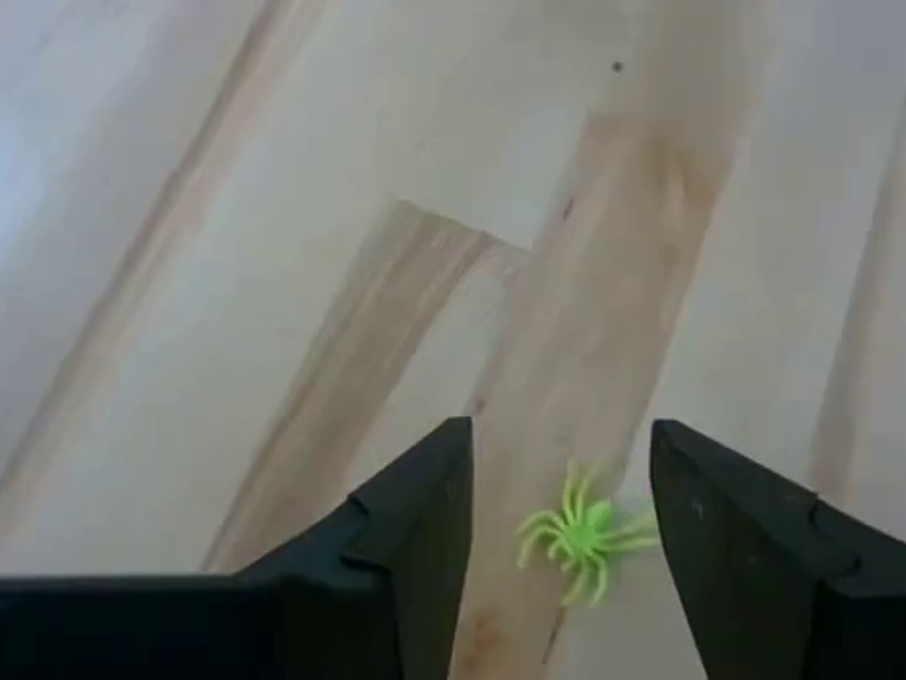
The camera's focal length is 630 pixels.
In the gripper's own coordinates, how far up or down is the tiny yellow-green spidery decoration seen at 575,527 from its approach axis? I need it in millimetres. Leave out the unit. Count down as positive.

42

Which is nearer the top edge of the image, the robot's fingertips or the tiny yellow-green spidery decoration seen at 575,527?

the robot's fingertips

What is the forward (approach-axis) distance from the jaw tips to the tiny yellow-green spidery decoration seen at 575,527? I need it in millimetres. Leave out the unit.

33

